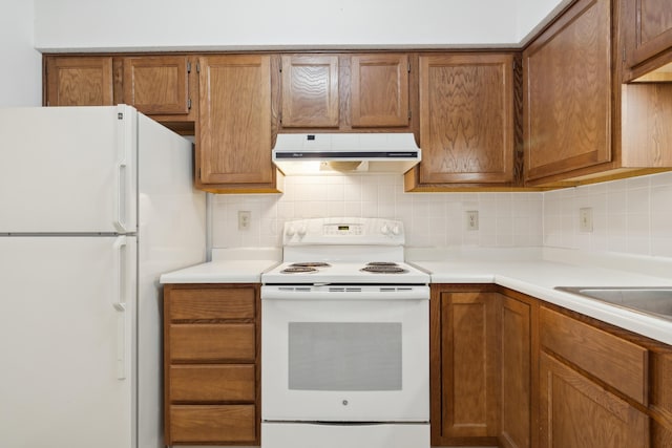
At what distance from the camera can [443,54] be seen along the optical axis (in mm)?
1994

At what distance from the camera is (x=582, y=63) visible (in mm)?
1502

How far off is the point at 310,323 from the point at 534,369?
923mm

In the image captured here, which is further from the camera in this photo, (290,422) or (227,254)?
(227,254)

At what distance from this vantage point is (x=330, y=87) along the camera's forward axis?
78.5 inches

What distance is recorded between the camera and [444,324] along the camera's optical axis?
1671 mm

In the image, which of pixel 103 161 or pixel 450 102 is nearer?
pixel 103 161

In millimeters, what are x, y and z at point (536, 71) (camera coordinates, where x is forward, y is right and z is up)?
(1861, 1020, 776)

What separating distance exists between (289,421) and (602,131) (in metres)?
1.77

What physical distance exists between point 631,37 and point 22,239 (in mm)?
2423

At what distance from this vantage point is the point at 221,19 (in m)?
1.96

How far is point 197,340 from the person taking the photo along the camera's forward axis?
169cm

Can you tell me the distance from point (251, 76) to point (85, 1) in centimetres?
98

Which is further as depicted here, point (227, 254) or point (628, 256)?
point (227, 254)

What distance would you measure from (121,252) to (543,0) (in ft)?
7.23

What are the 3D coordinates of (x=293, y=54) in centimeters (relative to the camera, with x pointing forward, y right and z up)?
(200, -23, 93)

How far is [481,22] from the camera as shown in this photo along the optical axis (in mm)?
1957

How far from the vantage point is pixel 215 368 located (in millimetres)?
1682

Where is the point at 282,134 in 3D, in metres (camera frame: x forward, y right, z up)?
(1.96, -0.28, 0.48)

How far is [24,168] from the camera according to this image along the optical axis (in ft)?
4.90

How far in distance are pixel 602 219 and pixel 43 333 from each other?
2.58 m
